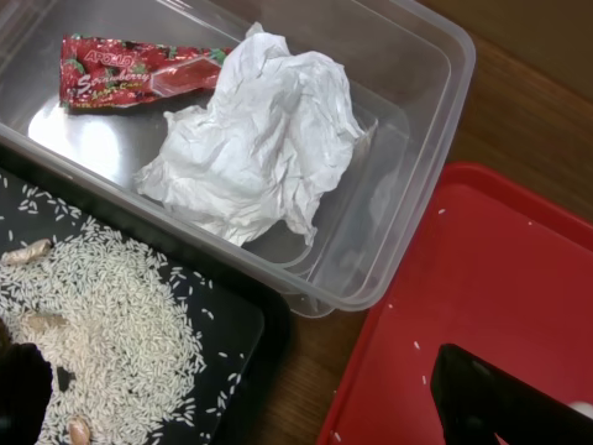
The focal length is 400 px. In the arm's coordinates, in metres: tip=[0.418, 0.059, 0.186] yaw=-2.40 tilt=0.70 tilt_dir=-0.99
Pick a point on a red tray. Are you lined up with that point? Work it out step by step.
Red tray: pixel (514, 288)
Going straight down, the gripper lands at: (203, 333)
Offset right in the image ≈ 0.248 m
Offset up in the image ≈ 0.035 m
Image right, in the arm's axes = (cos(yaw), sin(yaw)) = (cos(-2.40), sin(-2.40)) = (-0.737, -0.675)
Image up, in the arm's axes = (-sin(yaw), cos(yaw)) = (0.675, -0.737)
Move = offset right * image right + offset up * image up = 0.248 * (-0.737, -0.675) + 0.035 * (0.675, -0.737) = (-0.159, -0.193) m
New position = tip + move = (0.418, 0.059) + (-0.159, -0.193) = (0.259, -0.134) m
Length of the move = sqrt((-0.159)^2 + (-0.193)^2) = 0.250 m
Lined up (within 0.02 m)? 0.250 >= 0.02, so no
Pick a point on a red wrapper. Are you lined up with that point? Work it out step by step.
Red wrapper: pixel (119, 73)
Going straight down, the gripper lands at: (203, 333)
Offset right in the image ≈ -0.069 m
Offset up in the image ≈ 0.189 m
Image right, in the arm's axes = (cos(yaw), sin(yaw)) = (cos(-2.40), sin(-2.40)) = (-0.737, -0.675)
Image up, in the arm's axes = (-sin(yaw), cos(yaw)) = (0.675, -0.737)
Move = offset right * image right + offset up * image up = -0.069 * (-0.737, -0.675) + 0.189 * (0.675, -0.737) = (0.178, -0.093) m
New position = tip + move = (0.418, 0.059) + (0.178, -0.093) = (0.596, -0.034) m
Length of the move = sqrt(0.178^2 + (-0.093)^2) = 0.201 m
Lined up (within 0.02 m)? 0.201 >= 0.02, so no
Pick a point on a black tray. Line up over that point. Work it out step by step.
Black tray: pixel (247, 333)
Going straight down, the gripper lands at: (203, 333)
Offset right in the image ≈ 0.032 m
Offset up in the image ≈ 0.001 m
Image right, in the arm's axes = (cos(yaw), sin(yaw)) = (cos(-2.40), sin(-2.40)) = (-0.737, -0.675)
Image up, in the arm's axes = (-sin(yaw), cos(yaw)) = (0.675, -0.737)
Move = offset right * image right + offset up * image up = 0.032 * (-0.737, -0.675) + 0.001 * (0.675, -0.737) = (-0.023, -0.022) m
New position = tip + move = (0.418, 0.059) + (-0.023, -0.022) = (0.395, 0.037) m
Length of the move = sqrt((-0.023)^2 + (-0.022)^2) = 0.032 m
Lined up before moving (within 0.02 m)? 0.032 >= 0.02, so no
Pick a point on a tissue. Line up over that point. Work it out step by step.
Tissue: pixel (256, 153)
Going straight down, the gripper lands at: (203, 333)
Offset right in the image ≈ 0.030 m
Offset up in the image ≈ 0.118 m
Image right, in the arm's axes = (cos(yaw), sin(yaw)) = (cos(-2.40), sin(-2.40)) = (-0.737, -0.675)
Image up, in the arm's axes = (-sin(yaw), cos(yaw)) = (0.675, -0.737)
Move = offset right * image right + offset up * image up = 0.030 * (-0.737, -0.675) + 0.118 * (0.675, -0.737) = (0.058, -0.107) m
New position = tip + move = (0.418, 0.059) + (0.058, -0.107) = (0.476, -0.048) m
Length of the move = sqrt(0.058^2 + (-0.107)^2) = 0.122 m
Lined up before moving (within 0.02 m)? 0.122 >= 0.02, so no
